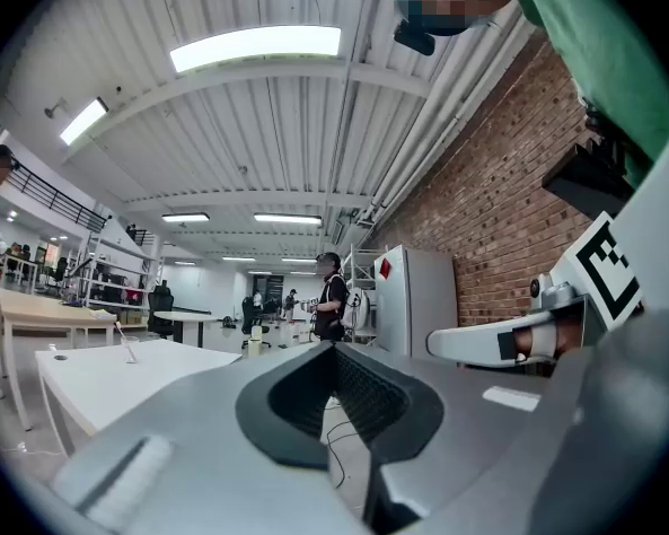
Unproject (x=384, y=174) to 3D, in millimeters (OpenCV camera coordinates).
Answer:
(730, -1348, 2217)

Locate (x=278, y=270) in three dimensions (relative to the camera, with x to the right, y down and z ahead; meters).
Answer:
(-1.662, 0.091, 4.846)

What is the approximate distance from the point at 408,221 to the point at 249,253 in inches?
173.63

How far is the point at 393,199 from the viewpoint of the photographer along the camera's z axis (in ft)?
7.06

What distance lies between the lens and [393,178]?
1.95 m

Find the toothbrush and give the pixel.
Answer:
(117, 325)

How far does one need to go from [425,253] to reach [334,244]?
3095 mm

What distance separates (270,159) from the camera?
75.70 inches

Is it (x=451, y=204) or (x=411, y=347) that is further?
(x=451, y=204)

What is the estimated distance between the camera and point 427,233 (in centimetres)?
176.1

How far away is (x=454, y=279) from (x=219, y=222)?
468.0 cm

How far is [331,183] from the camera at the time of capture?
2.37 m

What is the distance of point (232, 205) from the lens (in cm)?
295.4

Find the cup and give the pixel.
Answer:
(131, 356)

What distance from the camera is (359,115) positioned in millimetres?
1354

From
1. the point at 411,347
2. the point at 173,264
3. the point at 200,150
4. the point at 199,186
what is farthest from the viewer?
the point at 173,264

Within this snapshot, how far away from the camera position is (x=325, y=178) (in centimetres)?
235.0

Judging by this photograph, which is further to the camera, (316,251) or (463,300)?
(316,251)

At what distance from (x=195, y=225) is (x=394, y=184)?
468.0 cm
